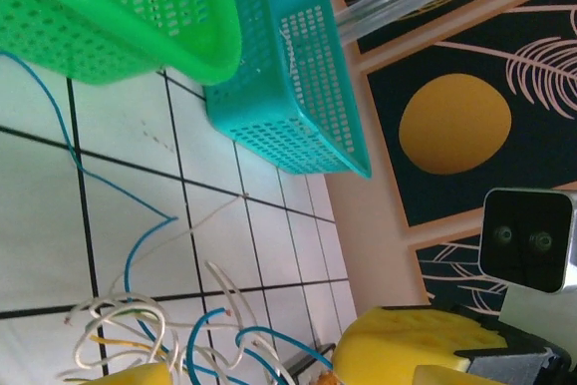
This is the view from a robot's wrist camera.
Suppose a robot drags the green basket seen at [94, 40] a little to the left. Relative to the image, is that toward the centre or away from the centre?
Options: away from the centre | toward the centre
away from the centre

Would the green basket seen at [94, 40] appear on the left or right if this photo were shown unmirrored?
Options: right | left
left

